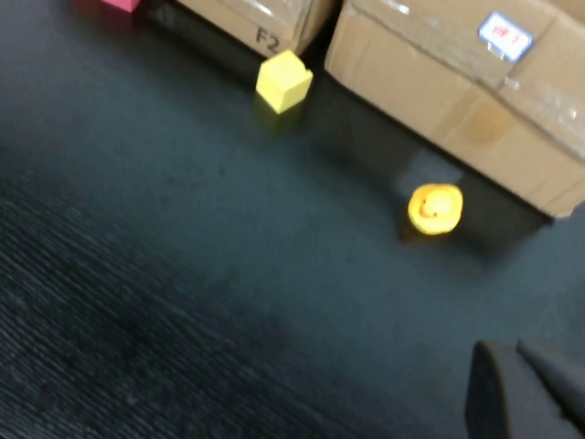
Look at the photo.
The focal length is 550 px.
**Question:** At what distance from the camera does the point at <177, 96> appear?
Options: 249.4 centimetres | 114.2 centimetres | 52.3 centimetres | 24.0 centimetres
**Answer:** 52.3 centimetres

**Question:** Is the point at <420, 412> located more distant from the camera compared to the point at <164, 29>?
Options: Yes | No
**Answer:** No

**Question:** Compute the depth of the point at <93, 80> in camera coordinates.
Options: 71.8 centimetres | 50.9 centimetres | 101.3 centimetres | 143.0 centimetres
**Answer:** 50.9 centimetres

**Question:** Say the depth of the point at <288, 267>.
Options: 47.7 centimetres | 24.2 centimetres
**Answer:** 47.7 centimetres

